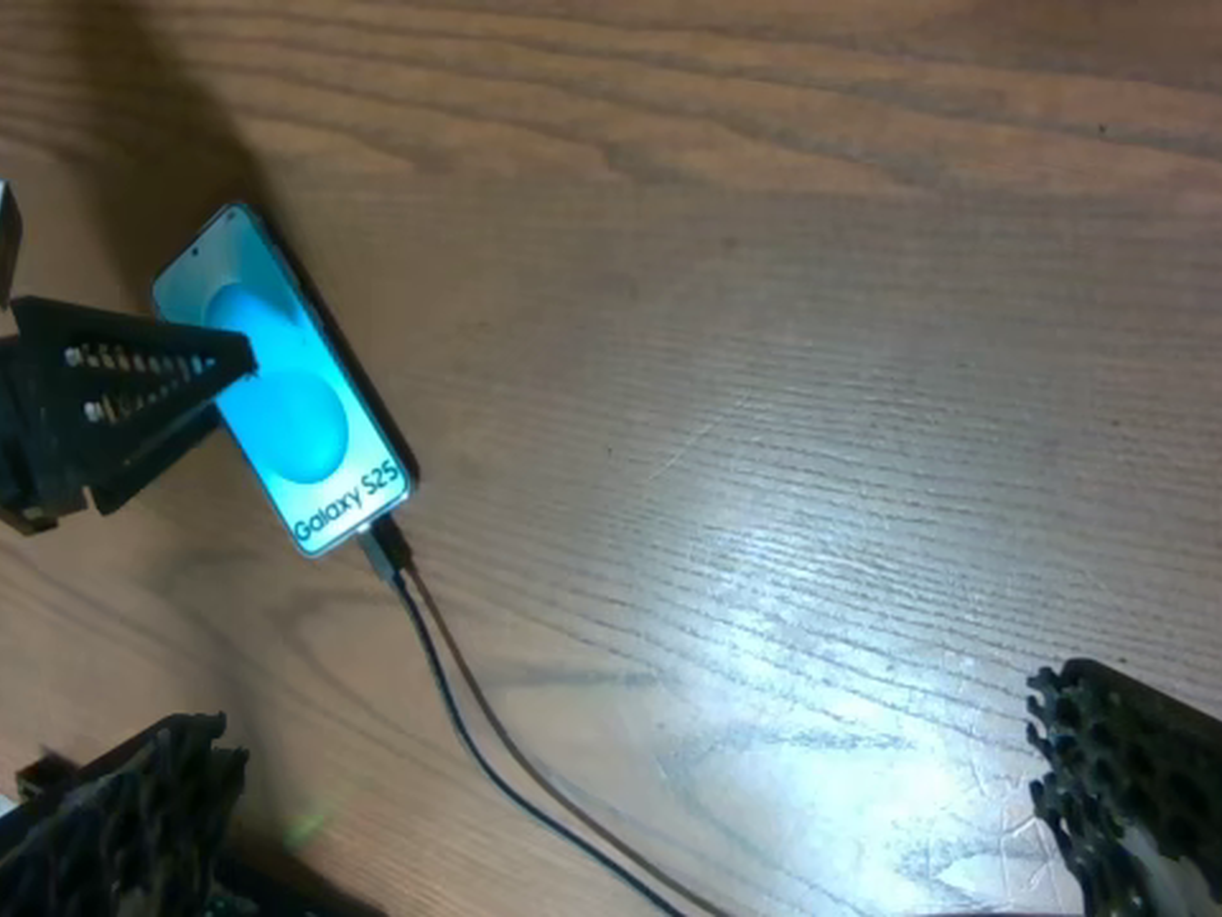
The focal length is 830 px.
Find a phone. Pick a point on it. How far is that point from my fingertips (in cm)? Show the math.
Where the fingertips would meet: at (598, 757), depth ≈ 9.5 cm
Phone: at (299, 419), depth ≈ 36.0 cm
Forward = object depth - fingertip depth = 36.0 - 9.5 = 26.5 cm
Right of the fingertips ≈ -13.1 cm
Down from the fingertips ≈ -5.0 cm
Total distance = sqrt(forward^2 + right^2 + down^2) = sqrt(26.5^2 + (-13.1)^2 + (-5.0)^2) = 30.0 cm
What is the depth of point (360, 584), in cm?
38.1
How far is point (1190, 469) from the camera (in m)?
0.226
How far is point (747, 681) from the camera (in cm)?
30.3
